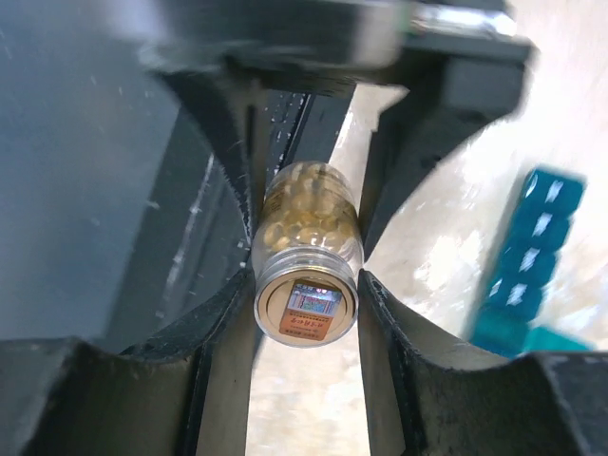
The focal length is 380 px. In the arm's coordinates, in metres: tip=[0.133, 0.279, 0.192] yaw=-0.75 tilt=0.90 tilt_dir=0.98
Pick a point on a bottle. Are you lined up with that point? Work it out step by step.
Bottle: at (307, 251)
Going straight down, the gripper lands at: (307, 278)
Offset right in the image: about 0.001 m
Offset up in the image: about 0.011 m
Image right, in the arm's axes = (cos(yaw), sin(yaw)) = (cos(-0.75), sin(-0.75)) = (0.732, -0.682)
Image up, in the arm's axes = (-sin(yaw), cos(yaw)) = (0.682, 0.732)
Move = offset right * image right + offset up * image up = 0.001 * (0.732, -0.682) + 0.011 * (0.682, 0.732) = (0.008, 0.007) m
Goal = tip + move = (0.133, 0.279) + (0.008, 0.007) = (0.141, 0.286) m
Distance to move = sqrt(0.008^2 + 0.007^2) = 0.011 m
Lined up (within 0.02 m)? 0.011 < 0.02, so yes
